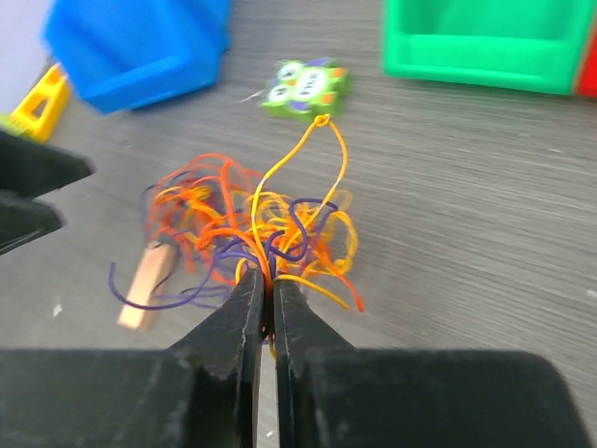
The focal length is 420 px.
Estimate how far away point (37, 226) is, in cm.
24.2
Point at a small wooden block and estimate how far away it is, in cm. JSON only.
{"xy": [156, 263], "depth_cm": 36.6}
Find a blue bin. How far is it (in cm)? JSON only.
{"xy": [139, 48], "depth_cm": 51.0}
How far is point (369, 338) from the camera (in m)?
0.274
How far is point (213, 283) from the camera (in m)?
0.347
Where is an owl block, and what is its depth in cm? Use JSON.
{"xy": [309, 86], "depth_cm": 34.9}
